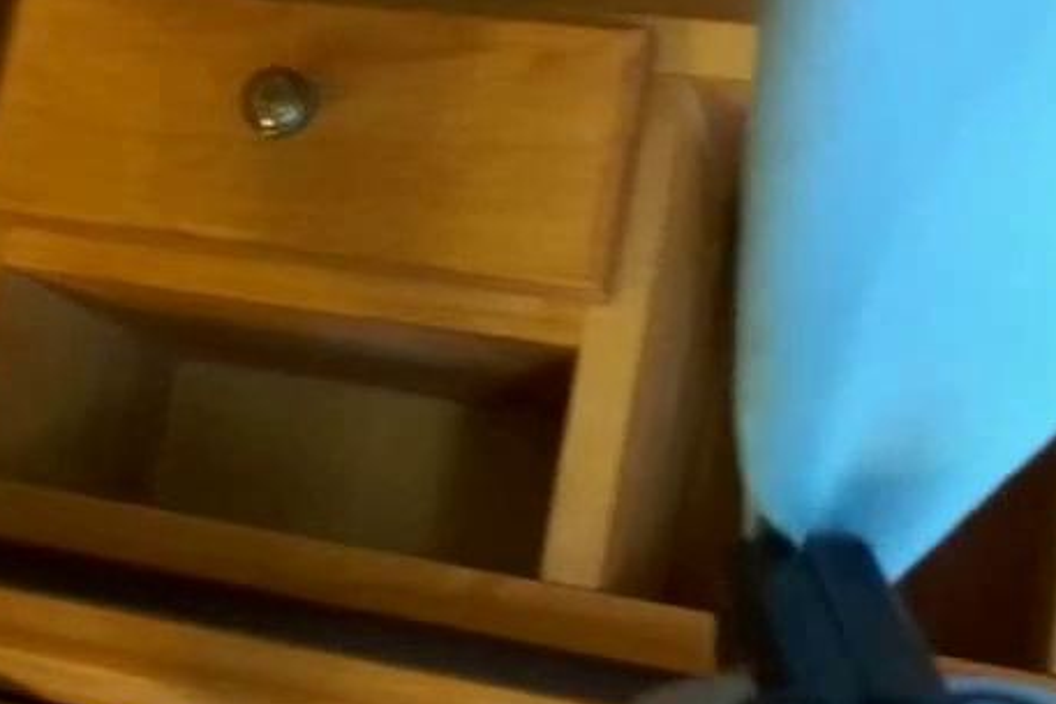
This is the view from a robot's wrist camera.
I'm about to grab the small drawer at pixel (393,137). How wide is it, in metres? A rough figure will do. Close to 0.08m.
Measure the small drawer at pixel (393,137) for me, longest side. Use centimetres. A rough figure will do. Roughly 20cm.
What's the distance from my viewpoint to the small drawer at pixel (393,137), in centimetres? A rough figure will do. About 50cm from the camera.
